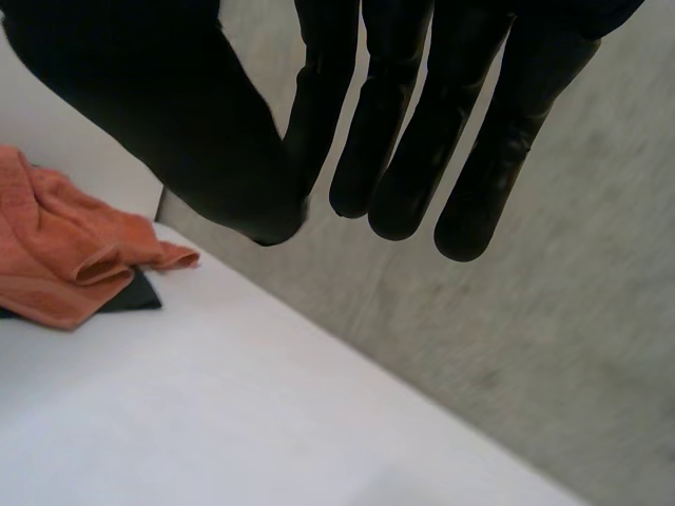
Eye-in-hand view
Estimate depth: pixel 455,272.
~583 mm
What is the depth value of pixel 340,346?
~667 mm
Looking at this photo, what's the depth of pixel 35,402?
~340 mm
